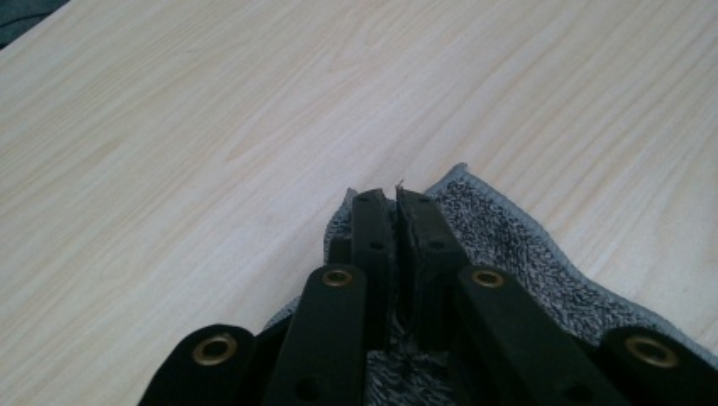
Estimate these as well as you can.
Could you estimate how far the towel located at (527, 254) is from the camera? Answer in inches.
Around 6.0 in.
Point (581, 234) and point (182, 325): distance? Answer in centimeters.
Around 18.6 cm.
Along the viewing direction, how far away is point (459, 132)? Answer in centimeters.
Maybe 18.3 cm.
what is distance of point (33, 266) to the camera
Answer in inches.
Around 7.3 in.
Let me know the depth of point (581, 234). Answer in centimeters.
That's 16.2 cm.
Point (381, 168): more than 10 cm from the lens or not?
yep
